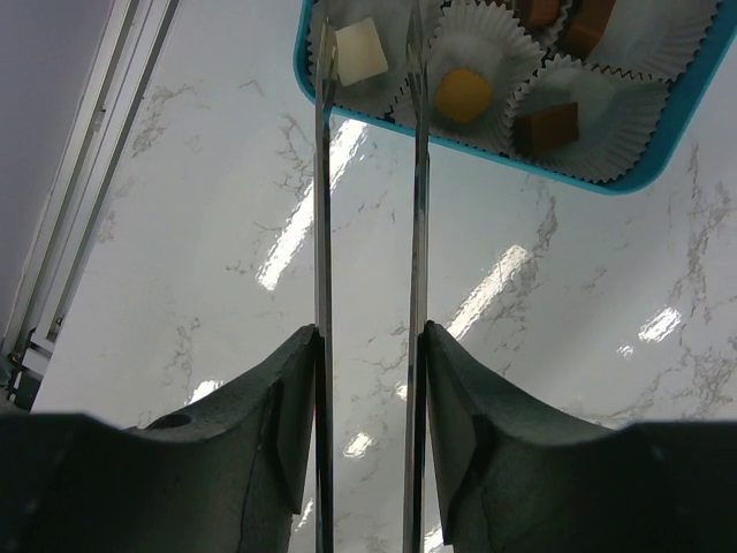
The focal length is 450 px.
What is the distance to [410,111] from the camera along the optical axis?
9.45 inches

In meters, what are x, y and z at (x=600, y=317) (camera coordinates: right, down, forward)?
(0.152, 0.027, 0.304)

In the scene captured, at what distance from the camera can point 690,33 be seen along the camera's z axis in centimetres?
21.7

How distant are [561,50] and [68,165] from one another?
1.053ft

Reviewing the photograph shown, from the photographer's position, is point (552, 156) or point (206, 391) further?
point (206, 391)

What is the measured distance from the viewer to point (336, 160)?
0.925 feet

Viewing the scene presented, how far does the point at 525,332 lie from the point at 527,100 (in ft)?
0.50

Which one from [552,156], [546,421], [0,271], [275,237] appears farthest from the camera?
[0,271]

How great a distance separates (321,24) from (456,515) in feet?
0.75

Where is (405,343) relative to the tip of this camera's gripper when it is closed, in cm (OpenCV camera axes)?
(2.4, 2.9, 17.7)

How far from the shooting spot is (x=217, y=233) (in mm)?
308

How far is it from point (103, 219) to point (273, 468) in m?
0.30

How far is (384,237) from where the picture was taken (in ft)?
0.98

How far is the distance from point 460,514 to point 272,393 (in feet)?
0.14

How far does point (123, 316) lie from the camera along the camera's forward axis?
1.123 feet

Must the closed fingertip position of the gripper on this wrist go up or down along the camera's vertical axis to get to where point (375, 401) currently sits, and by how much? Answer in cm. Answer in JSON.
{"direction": "down", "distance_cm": 7.7}

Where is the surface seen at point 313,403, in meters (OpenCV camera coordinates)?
(-0.018, 0.036, 0.129)

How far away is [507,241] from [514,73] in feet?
0.34

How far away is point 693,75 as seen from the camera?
20.9 cm

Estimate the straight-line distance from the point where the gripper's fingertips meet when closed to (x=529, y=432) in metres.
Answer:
0.09

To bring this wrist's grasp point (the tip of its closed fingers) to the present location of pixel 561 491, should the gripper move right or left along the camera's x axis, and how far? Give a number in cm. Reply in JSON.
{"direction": "right", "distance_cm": 2.1}

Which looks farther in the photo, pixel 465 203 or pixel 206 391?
pixel 206 391

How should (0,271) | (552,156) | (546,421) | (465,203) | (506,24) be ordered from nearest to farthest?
(546,421)
(506,24)
(552,156)
(465,203)
(0,271)

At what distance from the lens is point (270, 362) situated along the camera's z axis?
10.8cm

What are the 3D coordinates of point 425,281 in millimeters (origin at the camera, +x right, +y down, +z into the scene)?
(34, 2, 303)

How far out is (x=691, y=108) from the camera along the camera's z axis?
201 mm

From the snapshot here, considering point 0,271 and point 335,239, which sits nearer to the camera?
point 335,239
